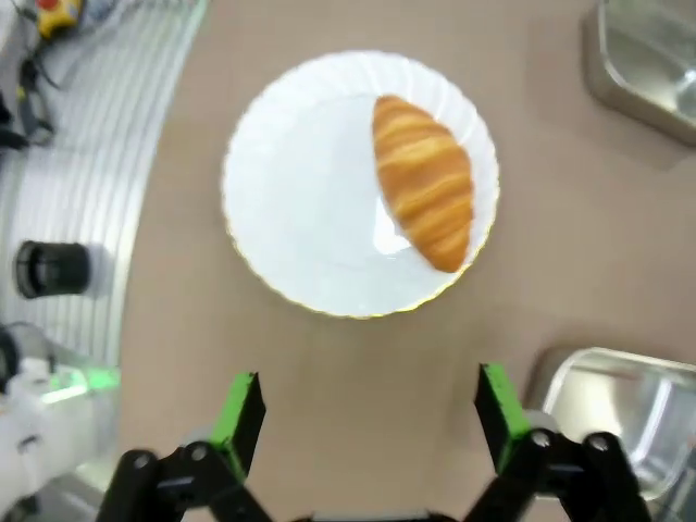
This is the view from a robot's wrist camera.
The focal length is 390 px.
Operator: Estimate depth: the point at 407,301.
Robot: 0.298 m
Operator: Which is closest to the camera between the point at 550,470 and the point at 406,436?
Robot: the point at 550,470
Operator: What depth would a depth sensor at the camera report for the point at 410,469?
Robot: 0.314 m
Operator: how far between the point at 291,174 and the point at 406,436
Robot: 0.242 m
Operator: Let me know the depth of the point at 632,384.
Robot: 0.291 m
Operator: Please report the distance between the lens and the point at 303,17.
Robot: 0.322 m
